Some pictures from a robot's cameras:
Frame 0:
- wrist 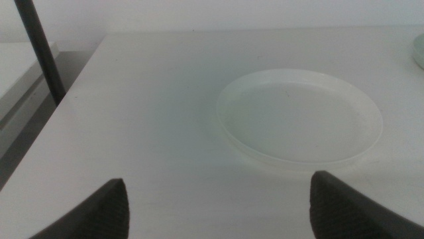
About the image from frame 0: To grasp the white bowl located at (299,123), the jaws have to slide right.
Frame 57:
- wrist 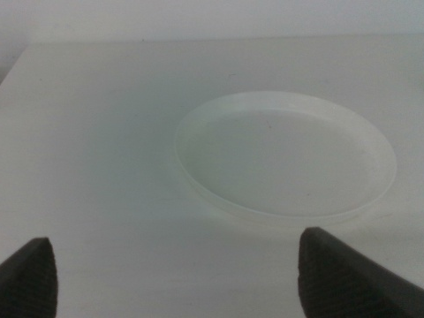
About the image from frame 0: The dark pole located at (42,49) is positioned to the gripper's left.
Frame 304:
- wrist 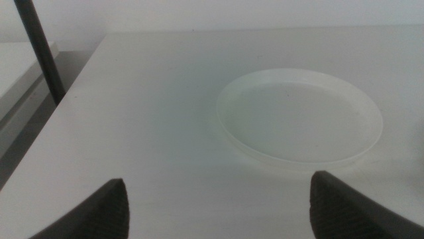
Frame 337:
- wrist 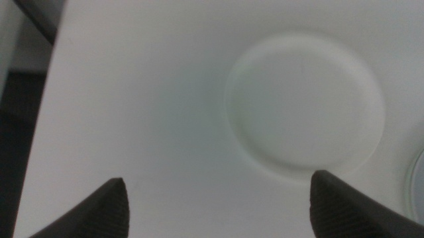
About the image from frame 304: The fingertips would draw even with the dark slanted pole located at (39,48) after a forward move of 28.9 centimeters.
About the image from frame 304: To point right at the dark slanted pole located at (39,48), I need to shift 22.1 centimeters to the left and 2.0 centimeters up.
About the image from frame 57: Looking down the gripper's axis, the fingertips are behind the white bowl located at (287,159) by 24.0 centimeters.
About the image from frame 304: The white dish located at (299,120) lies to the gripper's right.
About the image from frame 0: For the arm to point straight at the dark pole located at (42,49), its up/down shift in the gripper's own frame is 1.8 centimeters up.
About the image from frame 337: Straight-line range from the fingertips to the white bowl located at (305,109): 27.0 centimeters.
